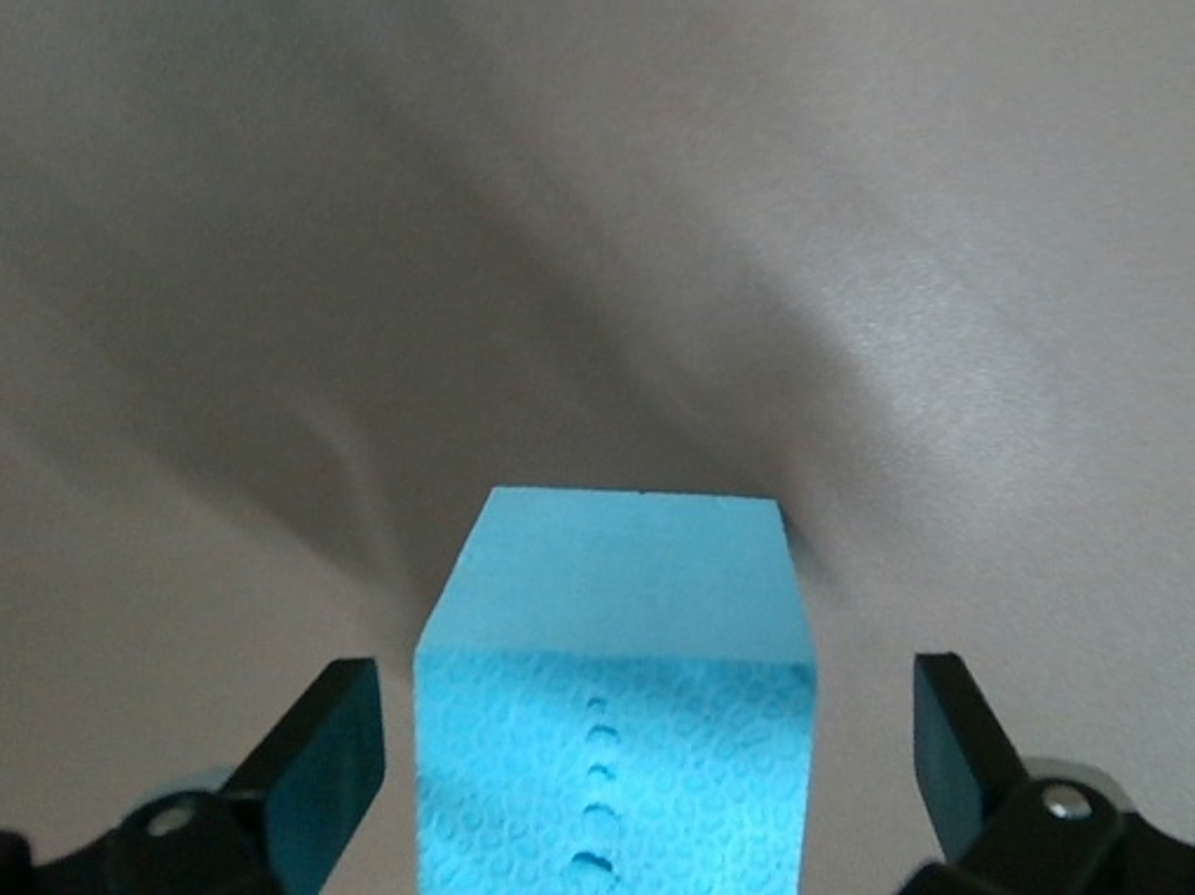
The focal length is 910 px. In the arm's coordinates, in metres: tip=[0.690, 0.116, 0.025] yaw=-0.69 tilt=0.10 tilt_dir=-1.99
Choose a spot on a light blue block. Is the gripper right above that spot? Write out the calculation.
Light blue block: at (617, 673)
Going straight down, the gripper lands at: (648, 666)
Gap right in the image ≈ -0.002 m
Gap up in the image ≈ 0.022 m
Image right, in the arm's axes = (cos(yaw), sin(yaw)) = (cos(-0.69), sin(-0.69)) = (0.771, -0.637)
Image up, in the arm's axes = (-sin(yaw), cos(yaw)) = (0.637, 0.771)
Move = gap right × image right + gap up × image up = -0.002 × (0.771, -0.637) + 0.022 × (0.637, 0.771) = (0.012, 0.018) m
Target = tip + move = (0.690, 0.116) + (0.012, 0.018) = (0.702, 0.134) m
Distance to move = √(0.012² + 0.018²) = 0.022 m
Lined up (within 0.02 m)? 0.022 ≥ 0.02, so no
